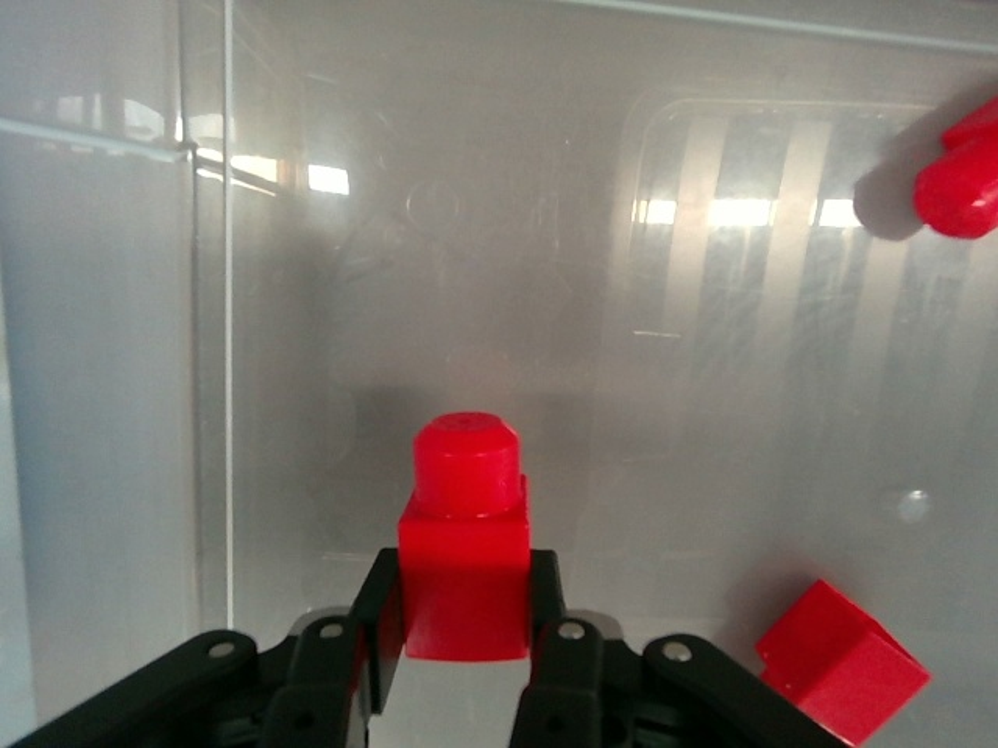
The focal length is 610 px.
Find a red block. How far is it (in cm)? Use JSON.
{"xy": [462, 544], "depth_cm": 14.0}
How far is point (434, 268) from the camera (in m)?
0.199
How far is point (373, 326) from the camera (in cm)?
20.2
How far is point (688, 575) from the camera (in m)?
0.226
